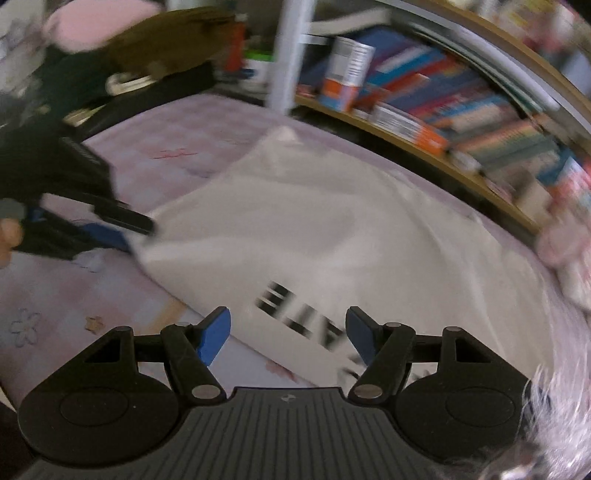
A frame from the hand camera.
Estimate the real-world distance between the surface at column 507, row 246 and the cream garment at column 333, row 236. No need to be exact.
Answer:
35 cm
What's the distance to the surface at column 103, row 280 from the camera position? No need to be exact.
Answer:
20 cm
Along the camera's viewing axis, how much farther is the cream garment at column 333, row 236 than the surface at column 98, row 309? No need to be exact.
Answer:
11 cm
